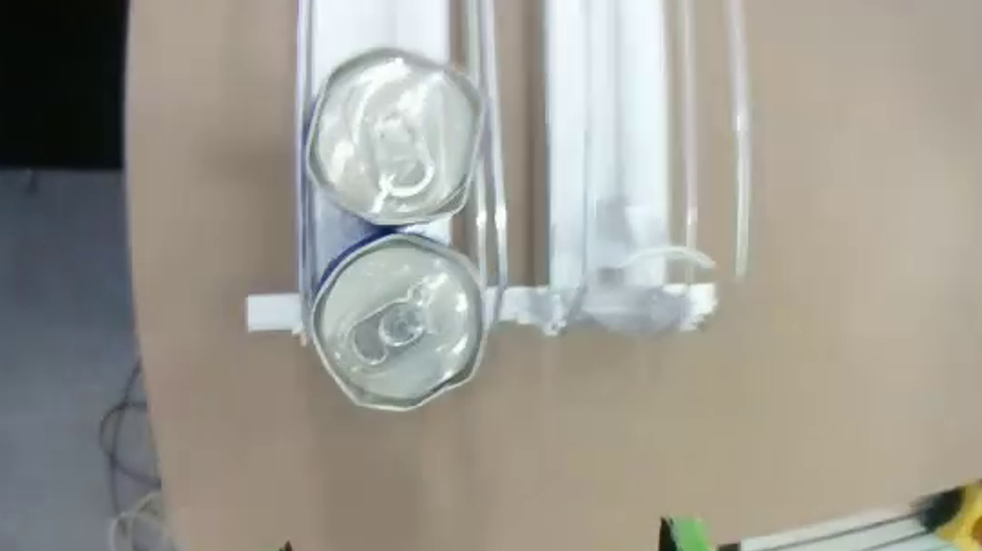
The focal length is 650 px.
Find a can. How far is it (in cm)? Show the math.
Location: (397, 316)
Edges: (321, 359), (480, 279)
Size in the image = √((480 - 321)² + (359 - 279)²) = 178 px
Physical size ≈ 5.2 cm
Depth = focal length · physical size / size in the image = 650 · 5.2 / 178 = 19.0 cm
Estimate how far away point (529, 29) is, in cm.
30.1
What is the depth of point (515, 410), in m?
0.352
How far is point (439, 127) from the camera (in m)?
0.177
